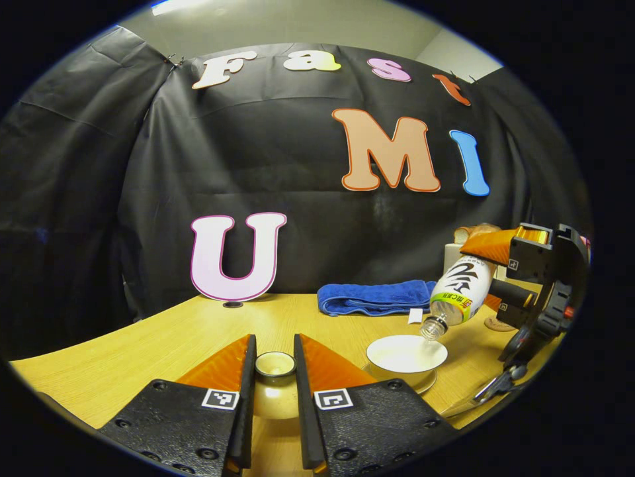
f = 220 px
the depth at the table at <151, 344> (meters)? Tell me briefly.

Around 0.219 meters.

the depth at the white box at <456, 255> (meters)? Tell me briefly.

Around 0.581 meters.

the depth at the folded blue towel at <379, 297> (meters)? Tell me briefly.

Around 0.505 meters.

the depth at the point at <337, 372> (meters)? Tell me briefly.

Around 0.081 meters.

